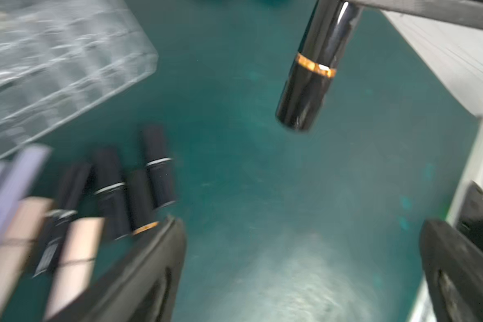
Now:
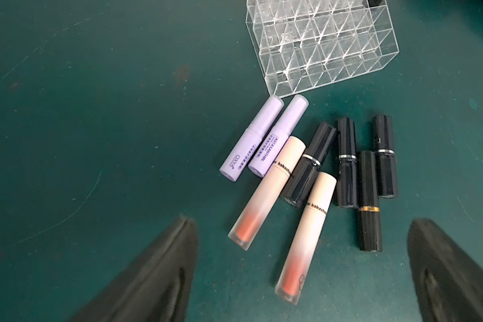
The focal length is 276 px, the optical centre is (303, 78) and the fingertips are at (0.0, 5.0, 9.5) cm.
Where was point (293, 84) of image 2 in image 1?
[15, 134]
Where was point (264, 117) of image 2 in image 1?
out of view
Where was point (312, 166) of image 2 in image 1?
[59, 221]
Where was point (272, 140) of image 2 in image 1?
out of view
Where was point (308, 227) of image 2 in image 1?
[61, 292]
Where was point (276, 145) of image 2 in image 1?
out of view
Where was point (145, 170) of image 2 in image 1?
out of view
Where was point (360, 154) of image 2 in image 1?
[127, 177]
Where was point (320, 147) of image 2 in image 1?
[67, 195]
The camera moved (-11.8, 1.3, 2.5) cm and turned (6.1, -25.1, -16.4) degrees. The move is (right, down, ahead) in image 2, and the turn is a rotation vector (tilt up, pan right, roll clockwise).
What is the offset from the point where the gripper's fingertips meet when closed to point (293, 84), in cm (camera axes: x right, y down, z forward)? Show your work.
In image 1: (15, 134)
Lens distortion: small
Without the rotation = (15, 134) rotated by (-6.1, 25.1, 16.4) degrees = (188, 98)
Disparity in x = 188 - 293 = -105 px
Pixels from centre = 188 - 303 = -115 px
Depth = (focal length * move right - pixels from centre * move ahead) / disparity = (276 * (-11.8) - (-115) * 2.5) / (-105) = (-3256.8 - (-287.5)) / (-105) = -2969.3 / (-105) = 28.3 cm
Right of the camera = (x - centre x) * depth / focal length = (293 - 303) * 28.3 / 276 = -1.0 cm
Down from the camera = (y - centre y) * depth / focal length = (84 - 78) * 28.3 / 276 = 0.6 cm
Offset = (right, down, depth) - fingertips = (-1.0, 0.6, 28.3) - (0.0, 5.0, 9.5) = (-1.0, -4.4, 18.8) cm
Between the fingers? no
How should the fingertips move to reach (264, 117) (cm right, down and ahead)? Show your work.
In image 1: out of view, so can't triangulate
Estimated depth ≈ 25.6 cm
Right of the camera = (x - centre x) * depth / focal length = (264 - 303) * 25.6 / 276 = -3.6 cm
Down from the camera = (y - centre y) * depth / focal length = (117 - 78) * 25.6 / 276 = 3.6 cm
Offset = (right, down, depth) - fingertips = (-3.6, 3.6, 25.6) - (0.0, 5.0, 9.5) = (-3.6, -1.4, 16.1) cm
Between the fingers? no
